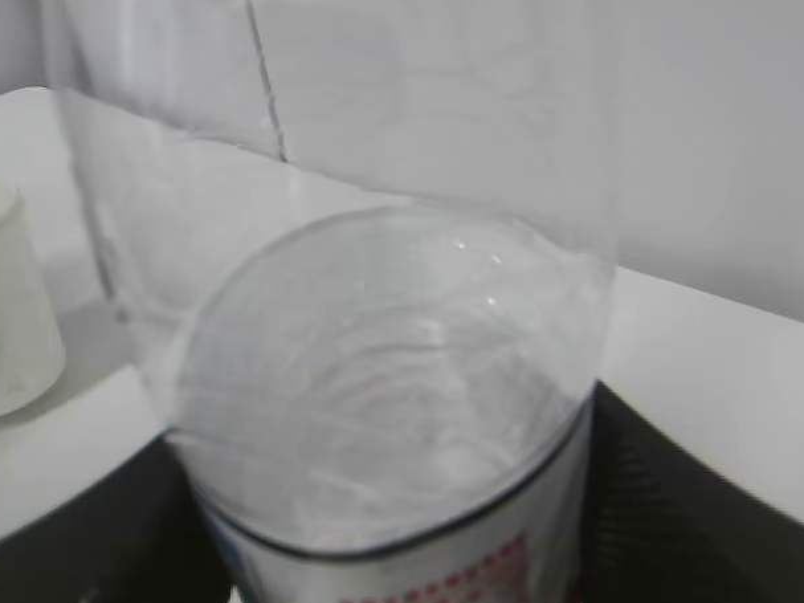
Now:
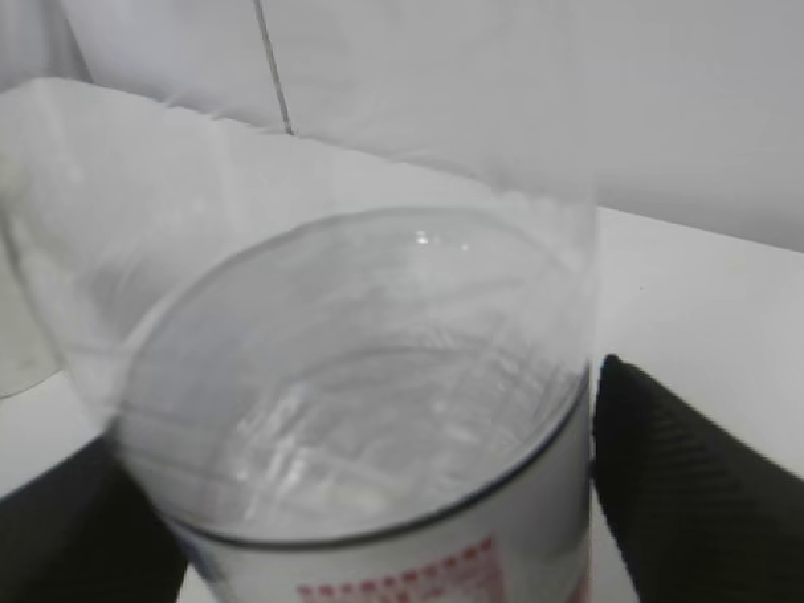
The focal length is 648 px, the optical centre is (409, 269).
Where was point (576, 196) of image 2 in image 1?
[561, 245]
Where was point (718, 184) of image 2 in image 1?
[694, 243]
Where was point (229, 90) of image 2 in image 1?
[227, 118]
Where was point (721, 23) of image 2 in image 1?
[699, 99]
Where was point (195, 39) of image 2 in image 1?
[195, 66]
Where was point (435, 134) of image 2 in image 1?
[427, 176]
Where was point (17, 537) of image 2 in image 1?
on the gripper
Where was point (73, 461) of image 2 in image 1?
on the gripper
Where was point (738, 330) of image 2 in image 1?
[707, 390]
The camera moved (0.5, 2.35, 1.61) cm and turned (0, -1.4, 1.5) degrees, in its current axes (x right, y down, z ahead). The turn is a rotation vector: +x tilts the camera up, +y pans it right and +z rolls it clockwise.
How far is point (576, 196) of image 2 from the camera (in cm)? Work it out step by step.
In image 1: (561, 245)
Lens distortion: small
With the camera's turn undone = (561, 245) rotated by (0, 1.4, -1.5) degrees = (577, 241)
Shift in y = 241 - 196 = 45 px
Pixels from centre = 241 - 269 = -28 px
Depth = (focal length * move down - pixels from centre * move ahead) / shift = (648 * 2.35 - (-28) * 1.61) / 45 = (1522.8 - (-45.08)) / 45 = 1567.88 / 45 = 34.8 cm
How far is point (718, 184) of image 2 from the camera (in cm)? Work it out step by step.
In image 1: (694, 243)
Lens distortion: small
With the camera's turn undone = (694, 243) rotated by (0, 1.4, -1.5) degrees = (712, 235)
Shift in y = 235 - 184 = 51 px
Pixels from centre = 235 - 269 = -34 px
Depth = (focal length * move down - pixels from centre * move ahead) / shift = (648 * 2.35 - (-34) * 1.61) / 51 = (1522.8 - (-54.74)) / 51 = 1577.54 / 51 = 30.9 cm
